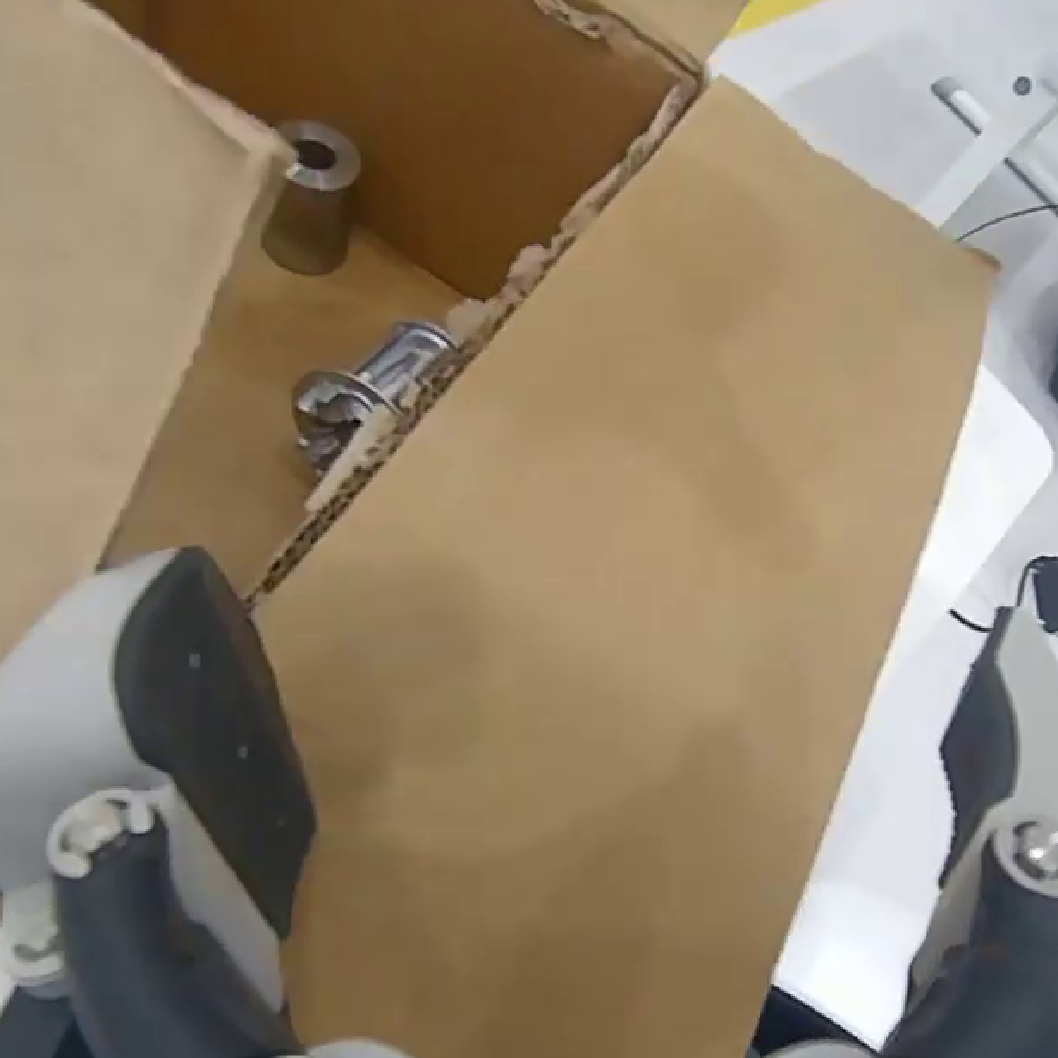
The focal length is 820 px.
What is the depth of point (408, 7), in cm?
29.6
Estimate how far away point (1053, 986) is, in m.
0.074
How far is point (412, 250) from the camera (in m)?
0.383
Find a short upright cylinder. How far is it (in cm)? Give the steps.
Pixel: (317, 191)
Opposite edges: (298, 275), (327, 126)
Size in the image = √((327 − 298)² + (275 − 126)²) = 152 px
Actual size ≈ 6.2 cm
Depth = focal length × actual size / size in the image = 820 × 6.2 / 152 = 33.4 cm
